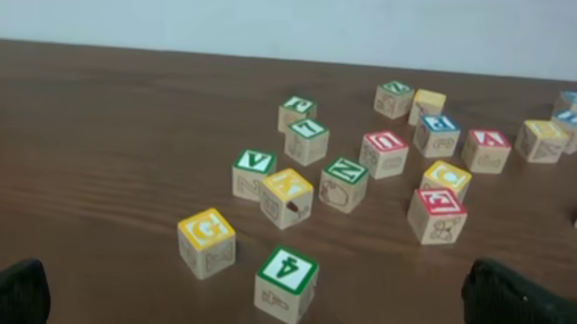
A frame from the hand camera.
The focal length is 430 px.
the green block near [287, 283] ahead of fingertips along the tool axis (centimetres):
12.0
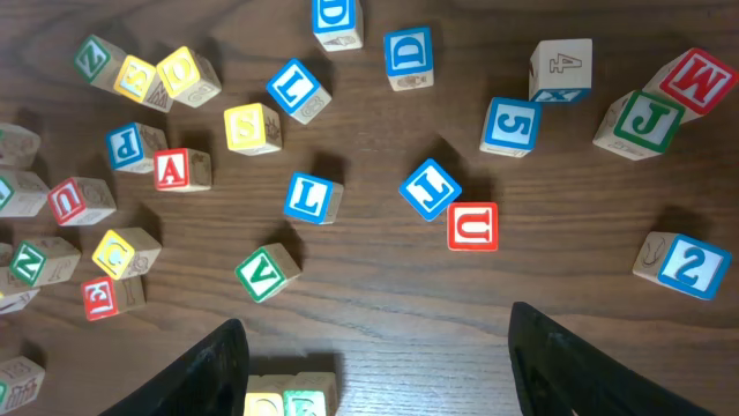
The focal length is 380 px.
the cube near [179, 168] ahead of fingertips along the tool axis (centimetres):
19.2
